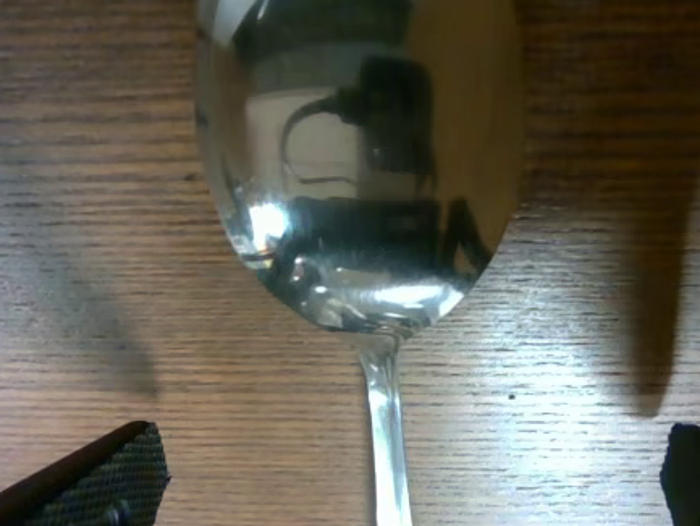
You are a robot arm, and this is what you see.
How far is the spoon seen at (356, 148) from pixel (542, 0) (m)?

0.03 m

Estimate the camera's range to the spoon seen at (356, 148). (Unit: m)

0.06 m

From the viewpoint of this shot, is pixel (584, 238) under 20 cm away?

yes

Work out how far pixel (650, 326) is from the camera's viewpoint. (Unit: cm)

9 cm

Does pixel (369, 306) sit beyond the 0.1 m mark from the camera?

no

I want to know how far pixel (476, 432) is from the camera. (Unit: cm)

10 cm

